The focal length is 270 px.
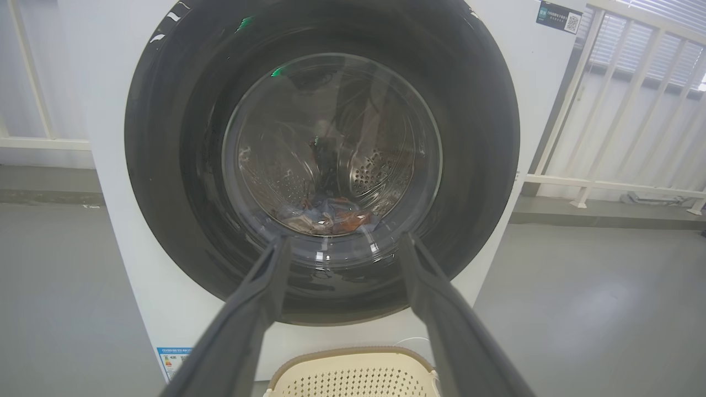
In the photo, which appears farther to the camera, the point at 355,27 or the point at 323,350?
the point at 323,350

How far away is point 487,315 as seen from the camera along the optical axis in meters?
0.76

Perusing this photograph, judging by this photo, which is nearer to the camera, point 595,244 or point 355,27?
point 355,27

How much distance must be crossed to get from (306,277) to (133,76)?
320mm

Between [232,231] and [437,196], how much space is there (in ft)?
0.95

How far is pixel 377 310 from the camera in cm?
41.7

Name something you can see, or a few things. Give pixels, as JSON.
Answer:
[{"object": "clothes", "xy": [331, 217]}]

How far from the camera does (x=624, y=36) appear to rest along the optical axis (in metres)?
1.15

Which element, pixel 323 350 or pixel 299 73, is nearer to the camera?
pixel 299 73

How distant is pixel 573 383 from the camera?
57.9 centimetres

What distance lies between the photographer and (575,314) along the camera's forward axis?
793mm

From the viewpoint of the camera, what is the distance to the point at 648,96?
1.28m

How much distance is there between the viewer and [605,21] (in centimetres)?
111.7

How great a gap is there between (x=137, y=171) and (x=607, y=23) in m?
1.76

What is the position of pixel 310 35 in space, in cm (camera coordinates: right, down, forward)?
(-4.4, -16.3, 27.5)

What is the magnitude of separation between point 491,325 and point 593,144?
123.0 centimetres

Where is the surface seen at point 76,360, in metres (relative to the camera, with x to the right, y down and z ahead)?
(-0.571, 0.348, 0.510)

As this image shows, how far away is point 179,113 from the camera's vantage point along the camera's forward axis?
0.932ft
